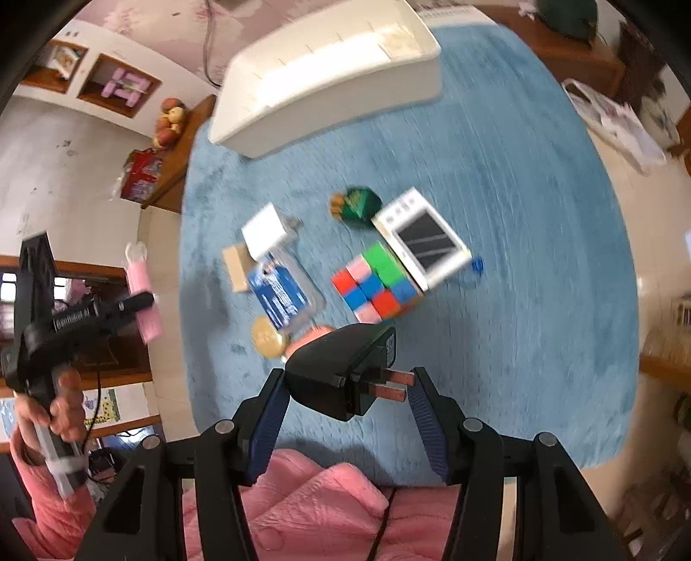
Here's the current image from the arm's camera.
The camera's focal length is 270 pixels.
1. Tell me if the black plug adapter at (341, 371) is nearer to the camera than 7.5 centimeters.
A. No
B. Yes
A. No
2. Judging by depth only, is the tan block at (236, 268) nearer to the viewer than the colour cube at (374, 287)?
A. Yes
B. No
B. No
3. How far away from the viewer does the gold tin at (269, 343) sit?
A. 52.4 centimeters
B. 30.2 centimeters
B. 30.2 centimeters
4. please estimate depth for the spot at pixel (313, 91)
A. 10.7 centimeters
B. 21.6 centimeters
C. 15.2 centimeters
B. 21.6 centimeters
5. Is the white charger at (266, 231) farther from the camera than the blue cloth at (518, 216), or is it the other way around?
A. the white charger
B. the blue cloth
A. the white charger
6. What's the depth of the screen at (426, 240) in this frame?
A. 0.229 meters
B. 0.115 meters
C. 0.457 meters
A. 0.229 meters
